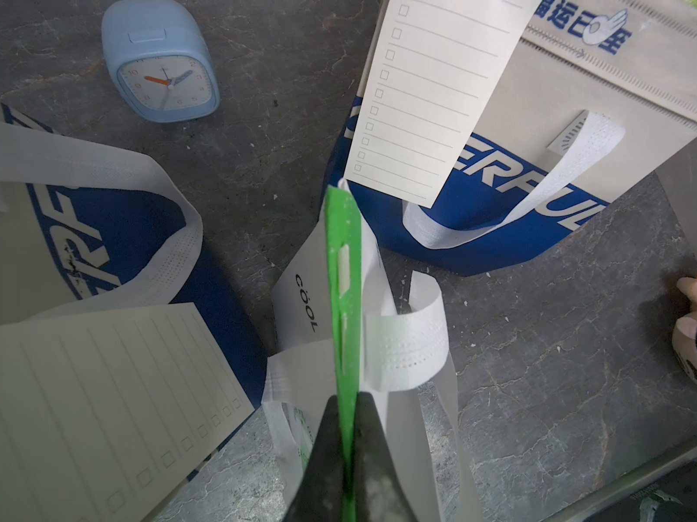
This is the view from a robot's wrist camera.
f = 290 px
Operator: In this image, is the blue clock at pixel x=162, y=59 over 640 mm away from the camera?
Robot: no
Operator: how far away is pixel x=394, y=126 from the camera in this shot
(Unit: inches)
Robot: 7.2 in
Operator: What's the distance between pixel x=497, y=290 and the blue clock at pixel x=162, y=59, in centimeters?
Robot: 44.9 cm
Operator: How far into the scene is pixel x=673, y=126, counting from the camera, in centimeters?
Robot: 16.0 cm
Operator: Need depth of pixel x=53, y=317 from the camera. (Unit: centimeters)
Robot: 11.4 cm
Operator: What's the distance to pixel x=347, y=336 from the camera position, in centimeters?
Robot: 8.2 cm
